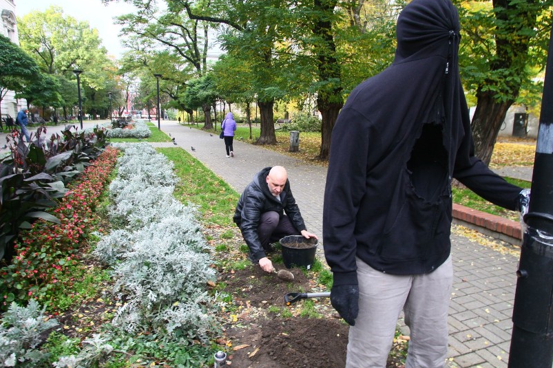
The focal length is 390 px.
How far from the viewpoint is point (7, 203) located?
3.54 meters

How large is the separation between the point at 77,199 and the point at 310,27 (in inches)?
324

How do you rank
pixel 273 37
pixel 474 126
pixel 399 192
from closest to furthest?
pixel 399 192
pixel 474 126
pixel 273 37

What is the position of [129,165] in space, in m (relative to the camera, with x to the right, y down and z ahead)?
(-3.33, -0.42, 8.83)

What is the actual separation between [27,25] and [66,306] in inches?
2251

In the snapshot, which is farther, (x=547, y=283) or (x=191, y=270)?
(x=191, y=270)

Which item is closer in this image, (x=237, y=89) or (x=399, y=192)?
(x=399, y=192)

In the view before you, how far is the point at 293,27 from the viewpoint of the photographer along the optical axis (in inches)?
408

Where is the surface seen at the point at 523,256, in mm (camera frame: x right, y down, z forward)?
(917, 271, 1416)

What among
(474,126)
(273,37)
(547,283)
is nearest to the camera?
(547,283)

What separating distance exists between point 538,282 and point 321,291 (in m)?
2.51

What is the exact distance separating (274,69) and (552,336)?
1110cm

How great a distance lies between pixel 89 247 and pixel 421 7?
436cm

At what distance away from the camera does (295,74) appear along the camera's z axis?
997 centimetres

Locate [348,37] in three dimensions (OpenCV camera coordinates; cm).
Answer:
(176, -355, 935)

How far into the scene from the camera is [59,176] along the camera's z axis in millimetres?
4935

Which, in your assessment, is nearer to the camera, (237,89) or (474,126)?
(474,126)

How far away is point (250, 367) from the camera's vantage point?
2.65 metres

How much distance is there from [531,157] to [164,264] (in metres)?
14.5

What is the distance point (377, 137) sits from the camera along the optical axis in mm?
1615

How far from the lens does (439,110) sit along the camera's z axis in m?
1.68

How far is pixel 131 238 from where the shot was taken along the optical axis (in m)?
4.26

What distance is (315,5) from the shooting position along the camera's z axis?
1057 centimetres
